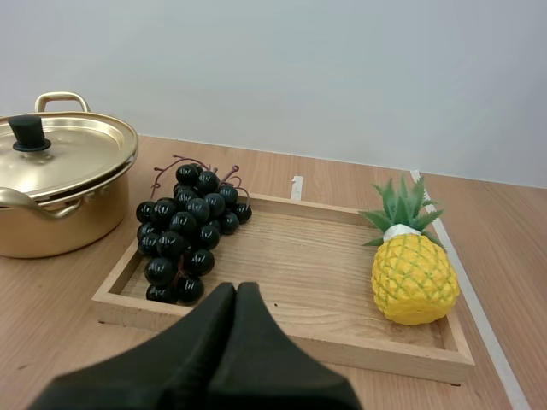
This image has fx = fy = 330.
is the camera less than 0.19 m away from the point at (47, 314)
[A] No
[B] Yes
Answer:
A
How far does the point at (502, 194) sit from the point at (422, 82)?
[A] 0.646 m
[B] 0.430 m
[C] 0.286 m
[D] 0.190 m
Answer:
D
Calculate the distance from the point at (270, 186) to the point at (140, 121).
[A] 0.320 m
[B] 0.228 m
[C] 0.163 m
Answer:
B
